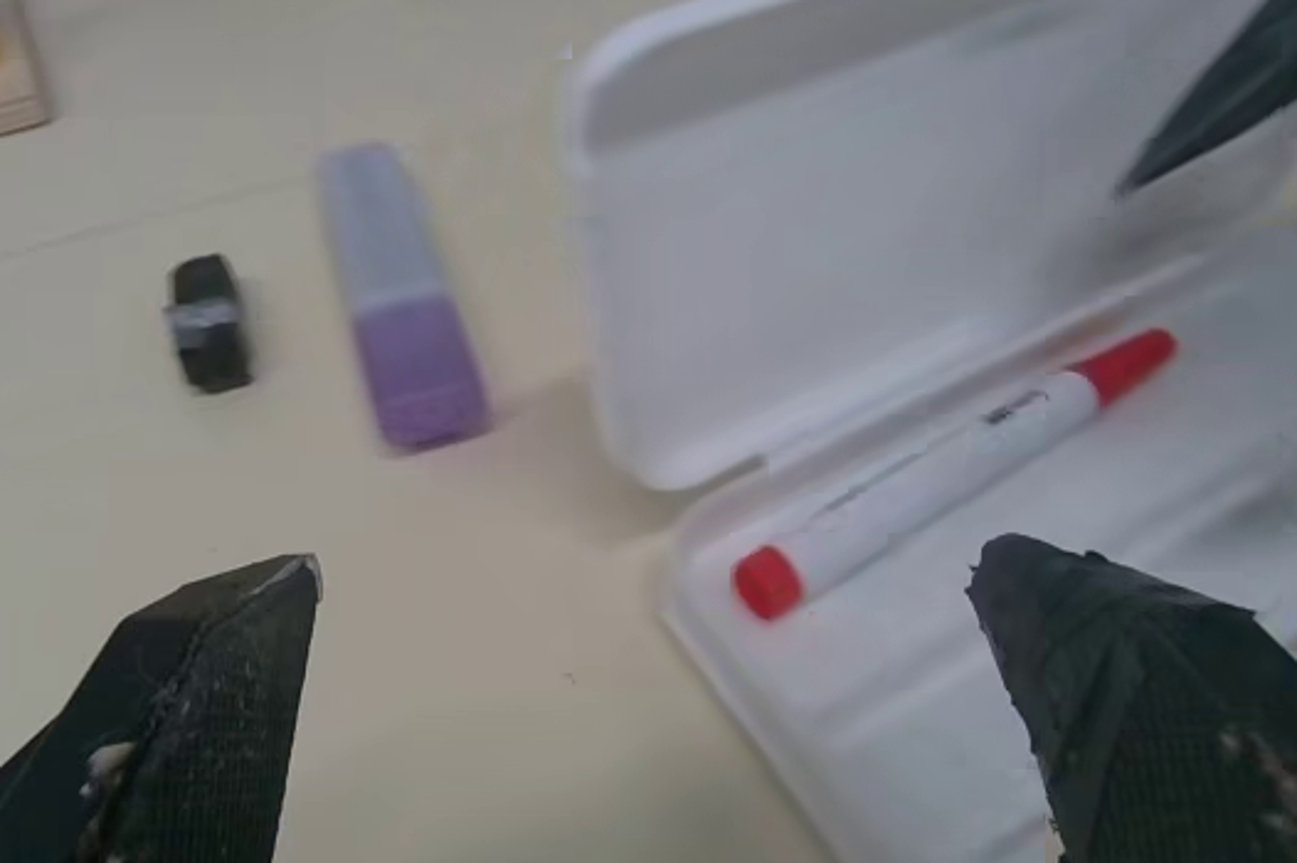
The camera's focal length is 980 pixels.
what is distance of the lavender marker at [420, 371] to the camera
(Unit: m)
around 0.226 m
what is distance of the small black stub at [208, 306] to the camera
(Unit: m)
around 0.240 m
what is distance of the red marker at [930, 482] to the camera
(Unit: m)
around 0.212 m
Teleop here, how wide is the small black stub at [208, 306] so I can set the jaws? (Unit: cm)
around 1.7 cm
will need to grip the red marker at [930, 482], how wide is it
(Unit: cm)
around 1.3 cm
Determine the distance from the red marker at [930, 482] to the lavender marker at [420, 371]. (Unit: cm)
around 11.7 cm
